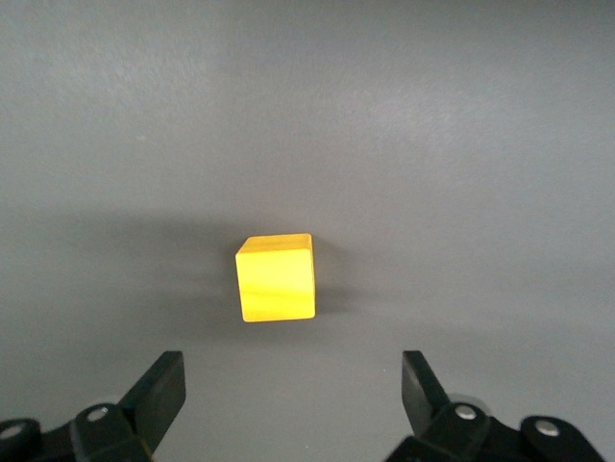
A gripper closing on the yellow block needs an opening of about 0.050 m.
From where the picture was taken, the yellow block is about 0.250 m away.
